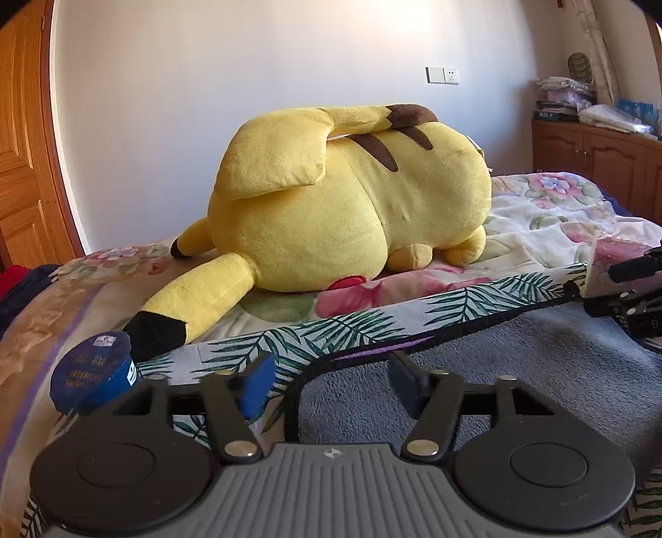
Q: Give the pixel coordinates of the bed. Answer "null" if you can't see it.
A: (550,215)
